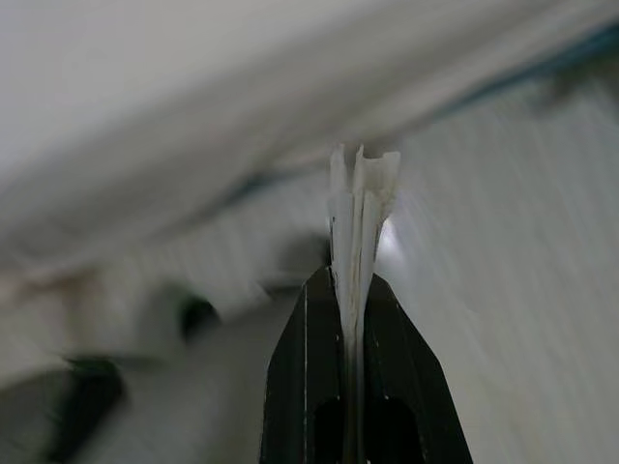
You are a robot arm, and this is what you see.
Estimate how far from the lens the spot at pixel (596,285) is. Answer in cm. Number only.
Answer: 56.2
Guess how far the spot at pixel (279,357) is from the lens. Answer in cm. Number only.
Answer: 7.1
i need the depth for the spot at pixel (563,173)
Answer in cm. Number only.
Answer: 57.1
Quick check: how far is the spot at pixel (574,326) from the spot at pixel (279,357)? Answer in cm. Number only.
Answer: 63.8
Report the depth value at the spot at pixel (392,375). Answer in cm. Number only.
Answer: 6.6
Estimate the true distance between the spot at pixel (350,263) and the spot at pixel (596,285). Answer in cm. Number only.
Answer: 63.2
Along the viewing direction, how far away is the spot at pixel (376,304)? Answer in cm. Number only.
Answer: 8.0
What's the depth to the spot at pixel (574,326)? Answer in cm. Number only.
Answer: 56.3
